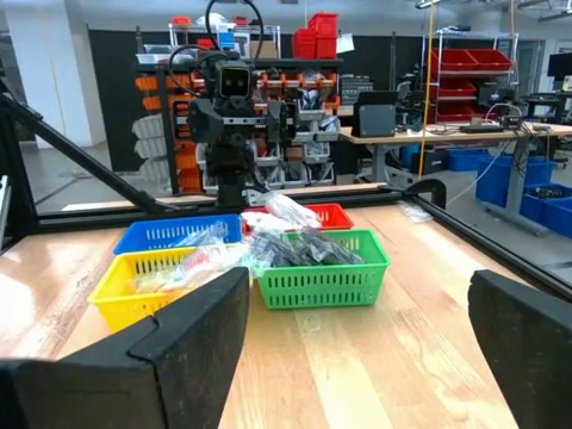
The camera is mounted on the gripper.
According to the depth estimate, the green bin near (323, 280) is 0.4 m from the camera.
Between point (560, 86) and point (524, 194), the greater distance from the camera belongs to point (560, 86).
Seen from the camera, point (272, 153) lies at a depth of 2.4 m.
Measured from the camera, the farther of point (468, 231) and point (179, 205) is point (179, 205).
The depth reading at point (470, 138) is 2.3 m.
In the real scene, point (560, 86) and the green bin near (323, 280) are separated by 5.7 m, point to point.
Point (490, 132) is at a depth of 2.5 m.
